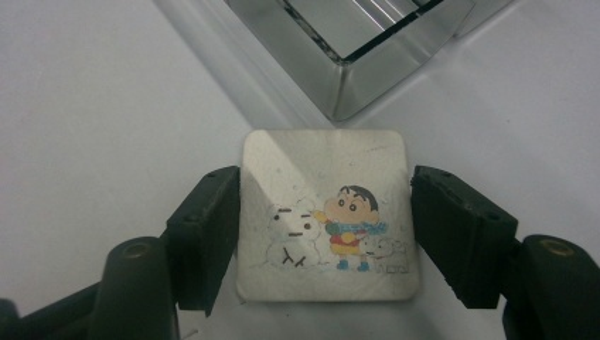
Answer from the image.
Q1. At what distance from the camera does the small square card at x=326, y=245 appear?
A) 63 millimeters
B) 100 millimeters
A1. B

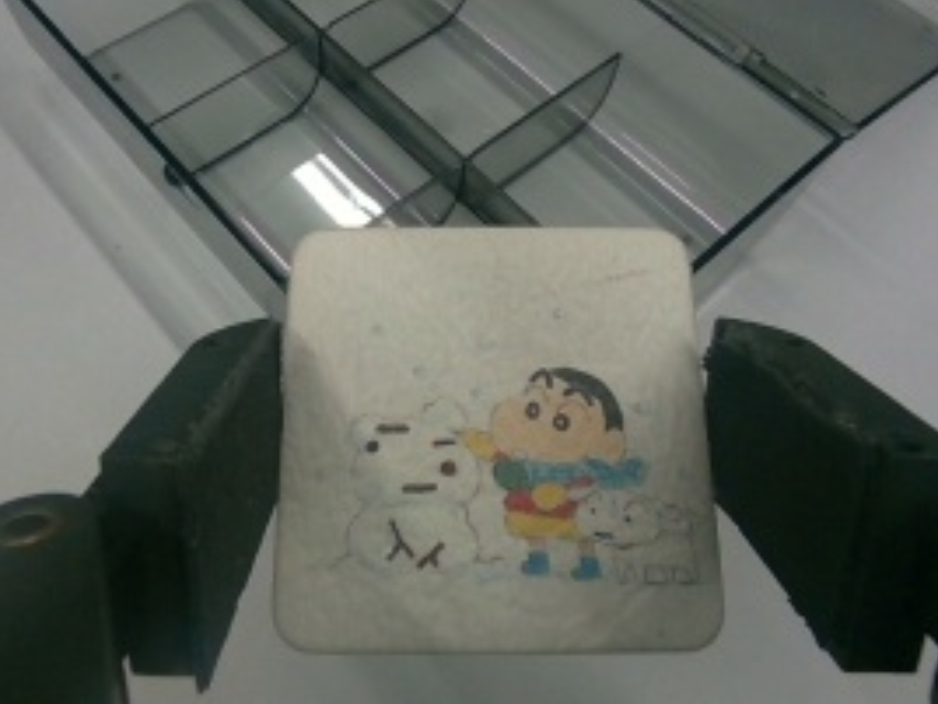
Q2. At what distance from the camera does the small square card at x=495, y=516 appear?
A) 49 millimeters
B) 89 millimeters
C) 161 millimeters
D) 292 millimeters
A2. B

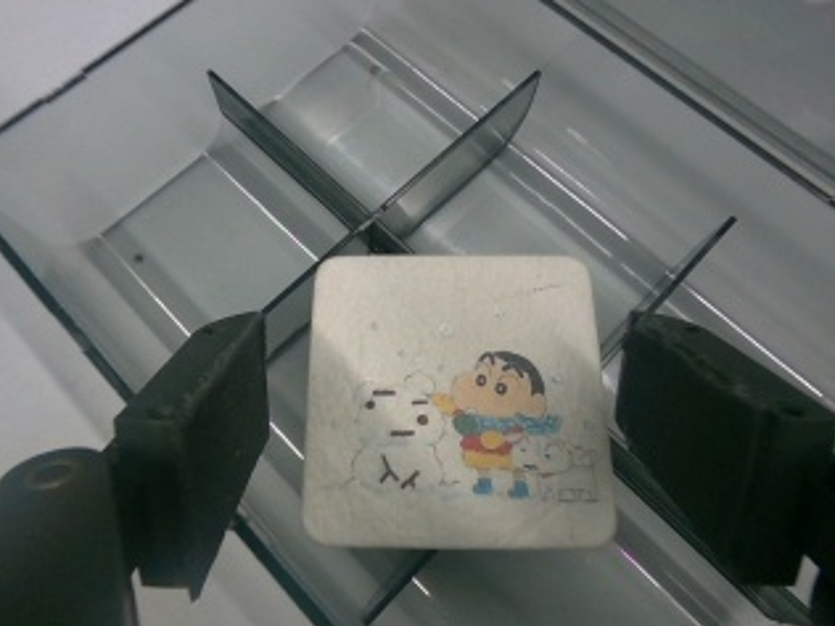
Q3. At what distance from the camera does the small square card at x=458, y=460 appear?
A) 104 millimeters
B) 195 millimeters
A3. A

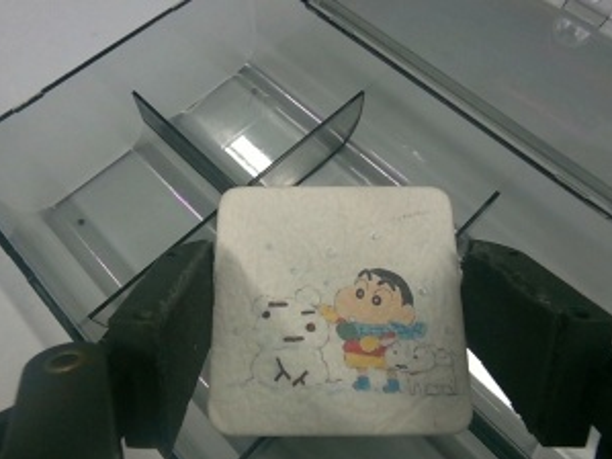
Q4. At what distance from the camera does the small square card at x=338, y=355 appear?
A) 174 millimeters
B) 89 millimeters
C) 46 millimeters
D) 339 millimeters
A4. B

